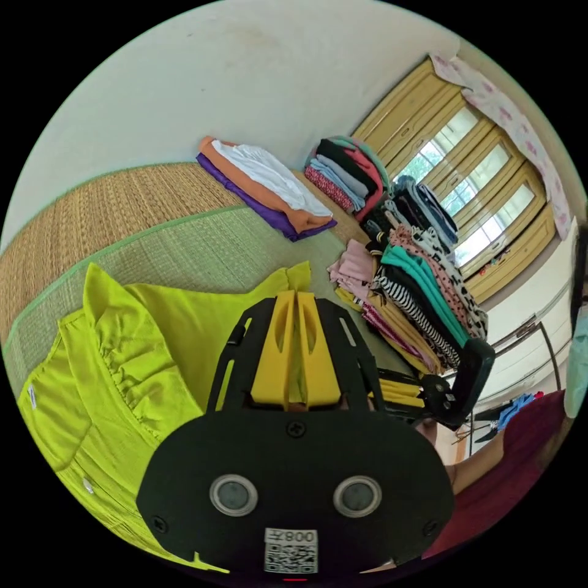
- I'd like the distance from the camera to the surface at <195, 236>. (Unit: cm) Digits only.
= 36.2
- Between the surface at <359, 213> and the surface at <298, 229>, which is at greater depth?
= surface at <359, 213>
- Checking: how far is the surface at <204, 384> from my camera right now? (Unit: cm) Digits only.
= 22.5
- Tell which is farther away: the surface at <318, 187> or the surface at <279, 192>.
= surface at <318, 187>
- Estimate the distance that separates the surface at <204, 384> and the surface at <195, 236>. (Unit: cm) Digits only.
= 33.3
